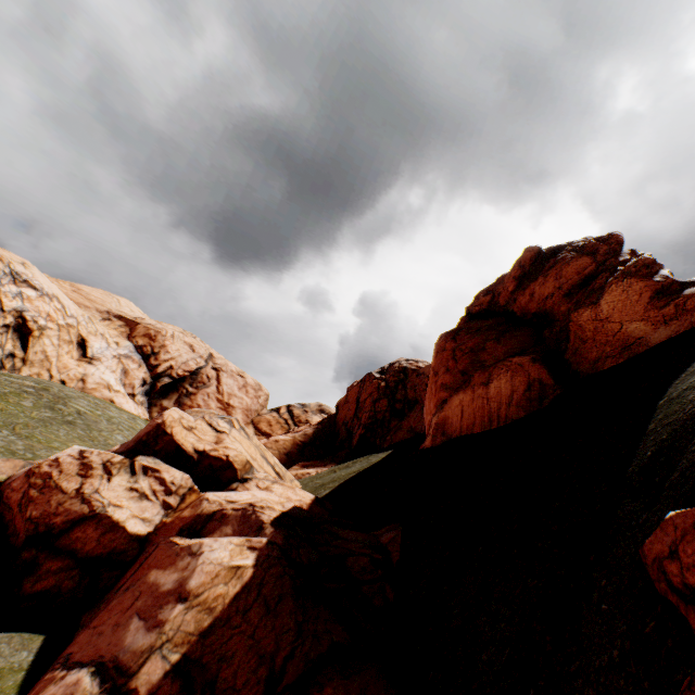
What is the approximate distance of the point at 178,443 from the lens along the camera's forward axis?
1584cm

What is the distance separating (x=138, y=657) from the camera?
21.3ft

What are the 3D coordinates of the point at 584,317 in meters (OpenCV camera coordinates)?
(8.39, -1.06, 12.28)

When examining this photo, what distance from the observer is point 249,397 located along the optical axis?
2616 inches

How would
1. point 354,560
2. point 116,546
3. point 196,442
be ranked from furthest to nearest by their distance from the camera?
1. point 196,442
2. point 116,546
3. point 354,560

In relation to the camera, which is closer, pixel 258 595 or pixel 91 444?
pixel 258 595

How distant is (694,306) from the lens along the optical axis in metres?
9.63

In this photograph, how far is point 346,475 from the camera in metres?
22.1

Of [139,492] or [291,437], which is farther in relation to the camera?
[291,437]

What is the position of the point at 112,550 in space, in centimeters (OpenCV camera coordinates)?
(-736, 634, 1088)

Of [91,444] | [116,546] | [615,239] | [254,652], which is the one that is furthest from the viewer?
[91,444]

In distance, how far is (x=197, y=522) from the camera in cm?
1117

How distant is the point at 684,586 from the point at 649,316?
31.5 feet

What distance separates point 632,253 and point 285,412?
60569 mm

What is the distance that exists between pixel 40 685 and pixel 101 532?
15.2 ft

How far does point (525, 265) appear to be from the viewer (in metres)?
16.5

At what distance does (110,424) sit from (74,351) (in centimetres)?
1763

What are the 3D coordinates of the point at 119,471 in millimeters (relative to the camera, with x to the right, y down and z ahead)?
(-8557, 4677, 13070)

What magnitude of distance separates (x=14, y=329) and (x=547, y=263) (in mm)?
45001

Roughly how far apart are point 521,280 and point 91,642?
19.1 meters

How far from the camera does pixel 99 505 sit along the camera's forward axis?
38.3 feet

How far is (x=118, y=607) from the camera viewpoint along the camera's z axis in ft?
27.3
